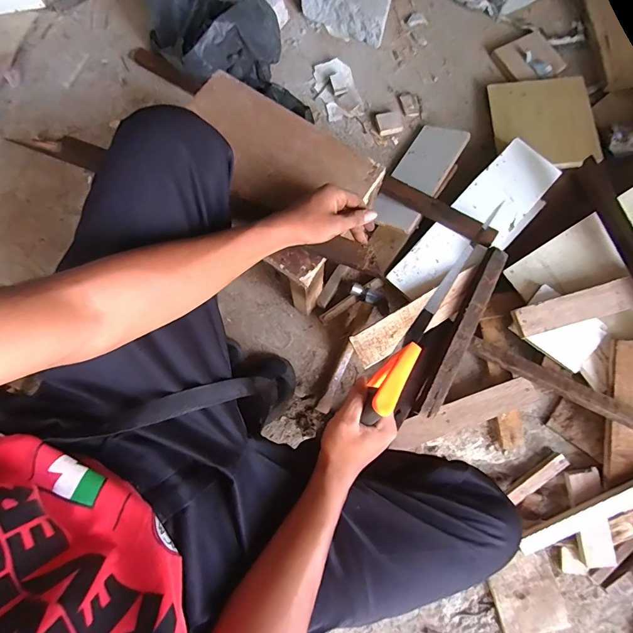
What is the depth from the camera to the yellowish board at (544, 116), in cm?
81.0
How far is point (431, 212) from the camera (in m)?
0.730
